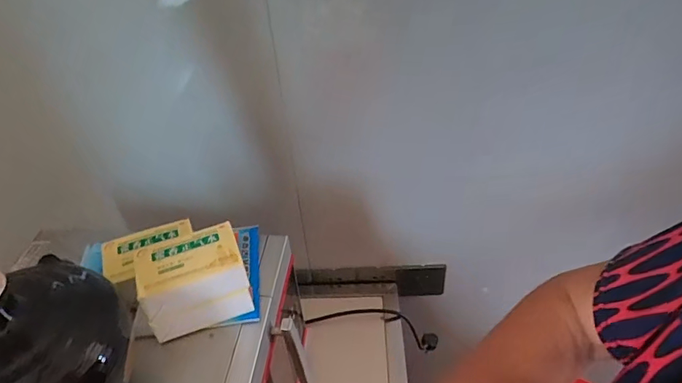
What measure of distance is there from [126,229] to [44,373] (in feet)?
1.554

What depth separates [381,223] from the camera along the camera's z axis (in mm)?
808

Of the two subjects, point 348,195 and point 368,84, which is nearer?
point 368,84

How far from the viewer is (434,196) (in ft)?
2.466

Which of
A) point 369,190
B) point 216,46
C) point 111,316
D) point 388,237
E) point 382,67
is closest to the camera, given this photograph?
point 111,316

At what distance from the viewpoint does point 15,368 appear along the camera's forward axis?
354 mm

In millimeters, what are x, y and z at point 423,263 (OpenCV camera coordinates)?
(156, 137, 878)

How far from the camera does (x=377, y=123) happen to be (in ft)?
1.983

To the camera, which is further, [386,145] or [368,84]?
[386,145]

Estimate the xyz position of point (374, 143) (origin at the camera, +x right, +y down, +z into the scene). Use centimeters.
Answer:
(4.6, -6.7, 64.6)

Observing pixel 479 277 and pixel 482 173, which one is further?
pixel 479 277

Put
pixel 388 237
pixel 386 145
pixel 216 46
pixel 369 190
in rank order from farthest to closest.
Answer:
1. pixel 216 46
2. pixel 388 237
3. pixel 369 190
4. pixel 386 145

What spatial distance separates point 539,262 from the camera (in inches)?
33.56

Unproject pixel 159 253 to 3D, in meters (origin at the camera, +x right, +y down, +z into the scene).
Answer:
(-0.188, 0.065, 0.484)

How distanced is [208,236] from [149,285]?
0.077 metres

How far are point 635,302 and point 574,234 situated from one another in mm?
552

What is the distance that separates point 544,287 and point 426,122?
29.0 cm

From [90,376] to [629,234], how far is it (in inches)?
31.28

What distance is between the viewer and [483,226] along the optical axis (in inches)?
31.78

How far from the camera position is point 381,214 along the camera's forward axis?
2.592 ft

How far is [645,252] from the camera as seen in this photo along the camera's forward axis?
30.1 centimetres

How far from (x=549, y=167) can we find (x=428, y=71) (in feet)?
1.017

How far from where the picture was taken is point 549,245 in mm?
825
